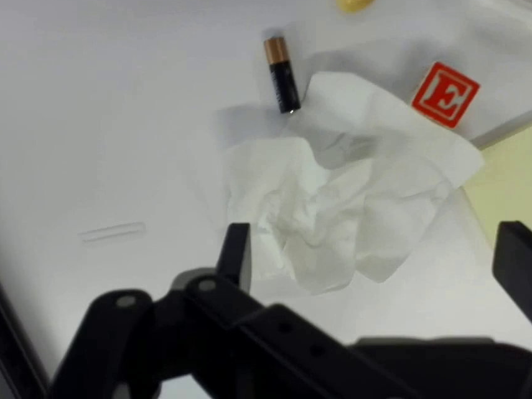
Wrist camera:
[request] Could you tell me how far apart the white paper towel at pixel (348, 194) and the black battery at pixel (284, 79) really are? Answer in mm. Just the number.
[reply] 88
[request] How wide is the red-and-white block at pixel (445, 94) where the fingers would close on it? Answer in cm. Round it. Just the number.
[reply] 3
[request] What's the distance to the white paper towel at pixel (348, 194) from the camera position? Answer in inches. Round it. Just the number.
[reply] 12
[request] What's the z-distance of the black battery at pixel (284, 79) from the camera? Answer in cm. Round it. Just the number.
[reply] 30
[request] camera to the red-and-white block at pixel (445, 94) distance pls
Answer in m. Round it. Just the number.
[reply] 0.27
